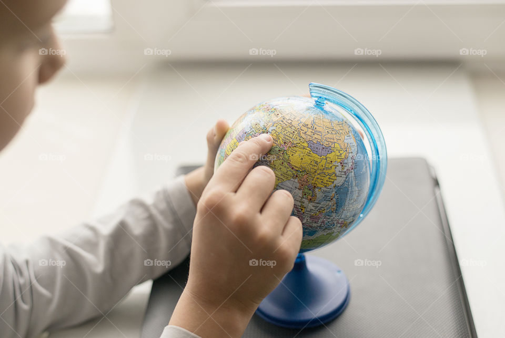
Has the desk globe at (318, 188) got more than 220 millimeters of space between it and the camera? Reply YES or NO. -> YES
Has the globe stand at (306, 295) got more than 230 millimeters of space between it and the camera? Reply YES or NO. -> YES
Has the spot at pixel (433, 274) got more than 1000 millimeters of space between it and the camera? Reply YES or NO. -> NO
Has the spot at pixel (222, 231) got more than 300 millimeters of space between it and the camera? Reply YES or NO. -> YES
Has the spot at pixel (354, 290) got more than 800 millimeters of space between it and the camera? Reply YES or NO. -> NO
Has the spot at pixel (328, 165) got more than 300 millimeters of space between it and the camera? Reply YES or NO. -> YES
